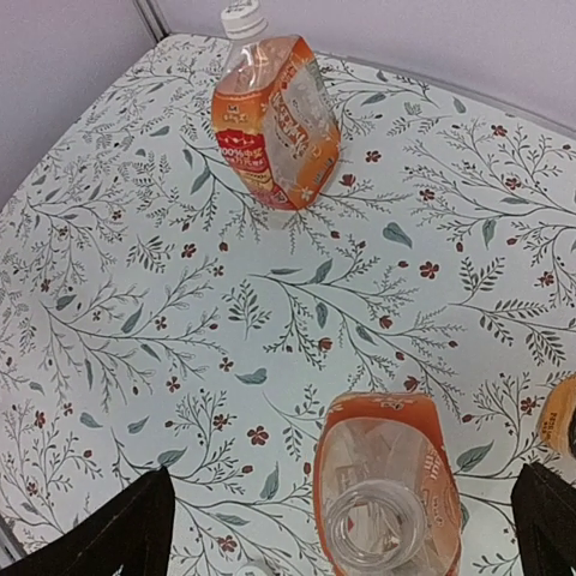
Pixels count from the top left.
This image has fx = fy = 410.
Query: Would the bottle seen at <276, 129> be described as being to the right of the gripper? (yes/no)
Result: no
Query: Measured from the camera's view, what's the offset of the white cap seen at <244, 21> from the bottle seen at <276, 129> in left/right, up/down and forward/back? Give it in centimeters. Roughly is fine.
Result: left by 2 cm / up by 6 cm / back by 7 cm
